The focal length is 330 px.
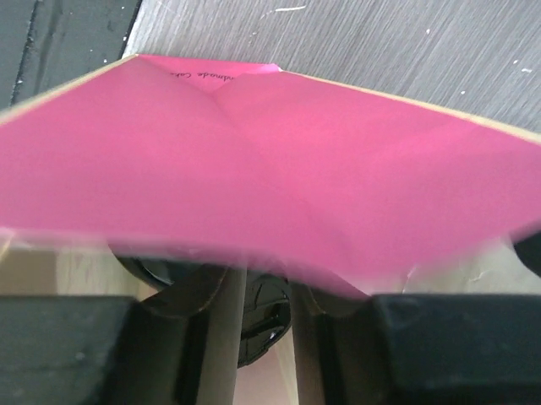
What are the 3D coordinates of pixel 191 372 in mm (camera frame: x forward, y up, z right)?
(63, -33, -15)

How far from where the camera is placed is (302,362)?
0.312 ft

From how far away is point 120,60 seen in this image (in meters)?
0.25

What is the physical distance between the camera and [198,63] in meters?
0.26

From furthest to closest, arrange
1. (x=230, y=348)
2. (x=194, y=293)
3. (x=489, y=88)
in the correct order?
1. (x=489, y=88)
2. (x=230, y=348)
3. (x=194, y=293)

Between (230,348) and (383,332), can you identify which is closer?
(383,332)

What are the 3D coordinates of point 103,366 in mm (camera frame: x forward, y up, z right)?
(34, -17, -17)

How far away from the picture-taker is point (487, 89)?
32.2 centimetres

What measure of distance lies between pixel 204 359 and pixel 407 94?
1.024 ft

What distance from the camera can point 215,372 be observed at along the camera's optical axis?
0.257 ft

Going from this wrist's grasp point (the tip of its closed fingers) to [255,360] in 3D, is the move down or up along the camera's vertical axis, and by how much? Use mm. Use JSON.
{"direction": "down", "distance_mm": 98}

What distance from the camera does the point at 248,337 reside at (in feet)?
0.71

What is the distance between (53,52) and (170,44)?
86 mm

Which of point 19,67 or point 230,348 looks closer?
point 230,348

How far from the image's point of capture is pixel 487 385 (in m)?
0.03

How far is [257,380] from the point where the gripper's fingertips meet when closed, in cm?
14.0

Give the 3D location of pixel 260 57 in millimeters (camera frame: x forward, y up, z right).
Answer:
(275, 120, -9)

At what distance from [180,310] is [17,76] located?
0.918 feet

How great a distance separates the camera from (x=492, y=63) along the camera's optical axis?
31.1cm

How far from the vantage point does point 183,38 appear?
0.26 meters

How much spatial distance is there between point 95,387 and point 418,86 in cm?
34.2

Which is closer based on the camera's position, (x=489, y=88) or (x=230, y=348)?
(x=230, y=348)

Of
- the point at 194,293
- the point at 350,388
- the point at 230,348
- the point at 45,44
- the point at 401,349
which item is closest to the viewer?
the point at 401,349

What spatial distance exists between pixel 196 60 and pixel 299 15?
0.298 ft

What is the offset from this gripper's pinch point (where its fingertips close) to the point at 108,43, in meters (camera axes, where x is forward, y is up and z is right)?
(0.102, 0.140, -0.122)

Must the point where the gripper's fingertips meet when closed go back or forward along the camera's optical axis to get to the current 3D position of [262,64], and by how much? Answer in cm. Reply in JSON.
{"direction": "forward", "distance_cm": 12.8}

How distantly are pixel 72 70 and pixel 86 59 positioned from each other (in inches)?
0.57
